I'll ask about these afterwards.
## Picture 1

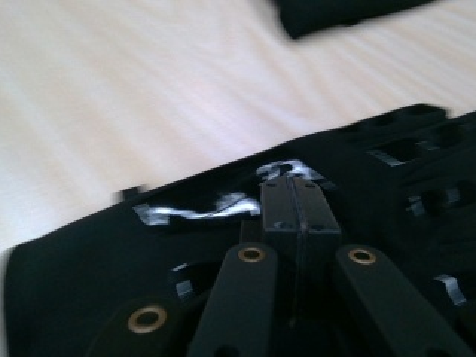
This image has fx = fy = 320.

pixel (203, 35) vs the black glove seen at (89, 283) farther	pixel (203, 35)
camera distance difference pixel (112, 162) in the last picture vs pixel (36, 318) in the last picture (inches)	2.3
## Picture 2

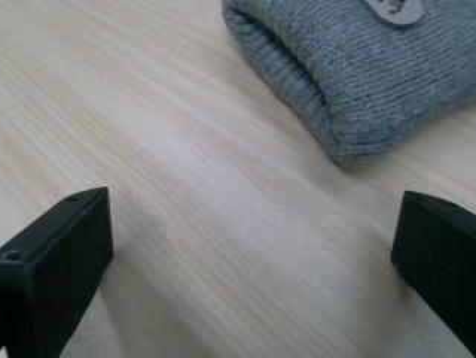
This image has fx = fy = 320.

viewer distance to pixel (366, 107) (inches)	3.9
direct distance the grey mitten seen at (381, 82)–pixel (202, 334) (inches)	3.6
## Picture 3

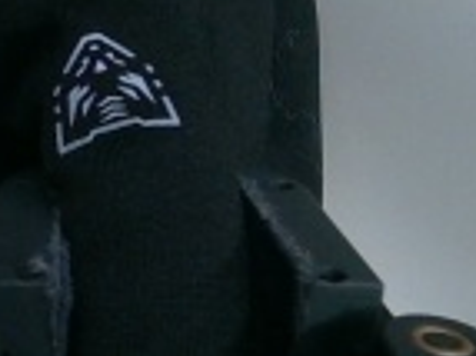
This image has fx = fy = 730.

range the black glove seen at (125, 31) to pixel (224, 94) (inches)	0.7
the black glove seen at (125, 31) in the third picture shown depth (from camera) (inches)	4.1
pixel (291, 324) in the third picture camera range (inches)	3.1
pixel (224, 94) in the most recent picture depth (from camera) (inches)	4.2
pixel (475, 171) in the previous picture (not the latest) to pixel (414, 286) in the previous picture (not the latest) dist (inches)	2.6
